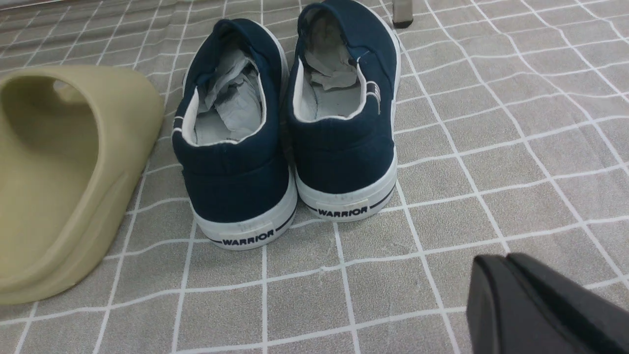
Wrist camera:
**Question:** I need to know: is the point at (185, 32) nearer the camera than the point at (340, 143) is?
A. Yes
B. No
**Answer:** B

**Question:** Distance of the point at (340, 143) relative to the point at (299, 264)?
A. 4.8 inches
B. 3.2 inches
**Answer:** B

**Question:** Can you tell how far the point at (505, 29) is from the camera?
A. 17.7 inches
B. 10.2 inches
C. 5.9 inches
**Answer:** A

**Question:** From the camera's viewpoint, is the point at (549, 59) closer in than the point at (299, 264)?
A. Yes
B. No
**Answer:** B

**Question:** How much farther into the scene does the point at (38, 60) lie than the point at (303, 213)?
A. 6.0 inches
B. 9.6 inches
**Answer:** B

**Question:** I'd like to know the distance between the point at (505, 29) and the point at (185, 32).
A. 9.1 inches
B. 5.7 inches
C. 22.8 inches
D. 14.4 inches
**Answer:** D

